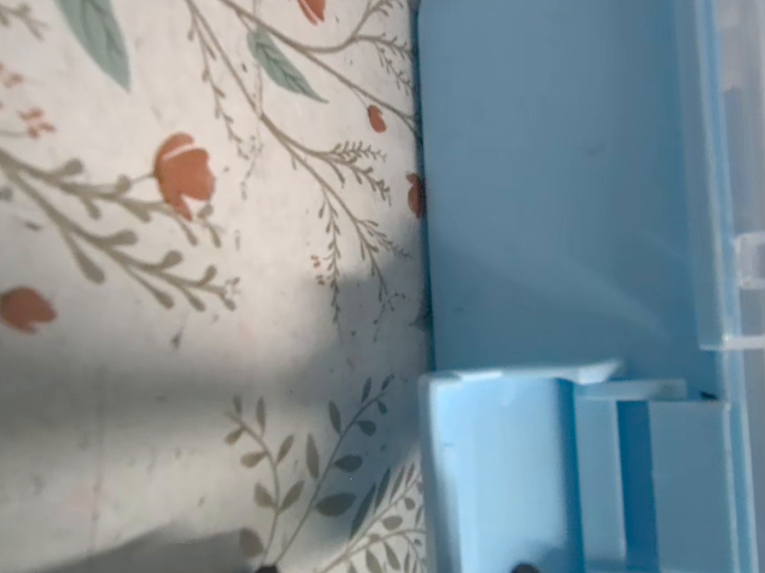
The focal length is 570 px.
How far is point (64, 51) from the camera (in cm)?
7.4
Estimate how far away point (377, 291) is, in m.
0.137
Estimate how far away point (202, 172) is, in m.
0.092
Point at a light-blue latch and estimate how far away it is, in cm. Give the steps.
Pixel: (577, 469)
Edges: (431, 524), (735, 488)
Apparent span = sqrt((735 - 431)**2 + (524 - 488)**2) = 306 px
Actual span ~ 6.0 cm
Depth = focal length * actual span / apparent span = 570 * 6.0 / 306 = 11.2 cm
